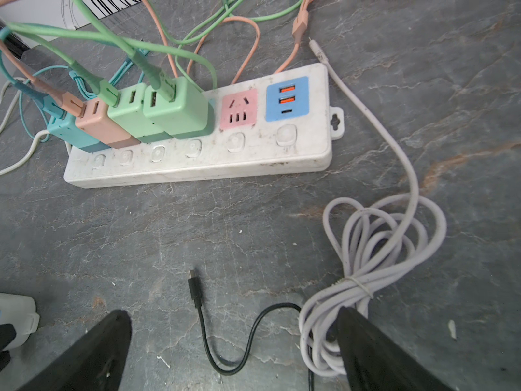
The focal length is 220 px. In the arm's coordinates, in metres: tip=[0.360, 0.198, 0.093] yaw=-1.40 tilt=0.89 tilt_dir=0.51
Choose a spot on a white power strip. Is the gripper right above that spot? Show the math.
White power strip: at (197, 149)
Where the gripper would land: (275, 304)
Offset right in the picture ≈ -0.056 m
Offset up in the picture ≈ 0.118 m
Picture right, in the arm's axes = (cos(yaw), sin(yaw)) = (cos(-1.40), sin(-1.40)) = (0.170, -0.985)
Picture up, in the arm's axes = (-sin(yaw), cos(yaw)) = (0.985, 0.170)
Move = offset right · picture right + offset up · picture up = -0.056 · (0.170, -0.985) + 0.118 · (0.985, 0.170) = (0.107, 0.075) m
Target = tip + move = (0.360, 0.198) + (0.107, 0.075) = (0.467, 0.273) m
Length of the move = √(0.107² + 0.075²) = 0.131 m
Lined up (within 0.02 m)? 0.131 ≥ 0.02, so no
